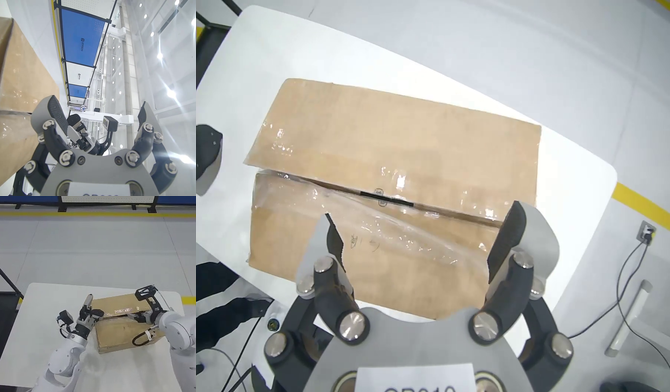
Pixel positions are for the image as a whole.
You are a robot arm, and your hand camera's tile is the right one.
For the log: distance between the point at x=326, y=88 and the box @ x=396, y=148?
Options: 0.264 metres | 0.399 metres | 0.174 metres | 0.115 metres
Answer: 0.115 metres
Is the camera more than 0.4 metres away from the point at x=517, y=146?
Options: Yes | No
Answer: No
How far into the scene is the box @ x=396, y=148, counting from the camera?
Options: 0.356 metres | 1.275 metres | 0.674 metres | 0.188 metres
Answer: 0.188 metres
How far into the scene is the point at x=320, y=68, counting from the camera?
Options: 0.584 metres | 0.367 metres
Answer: 0.367 metres
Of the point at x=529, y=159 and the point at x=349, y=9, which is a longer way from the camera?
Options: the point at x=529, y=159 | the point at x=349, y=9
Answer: the point at x=349, y=9
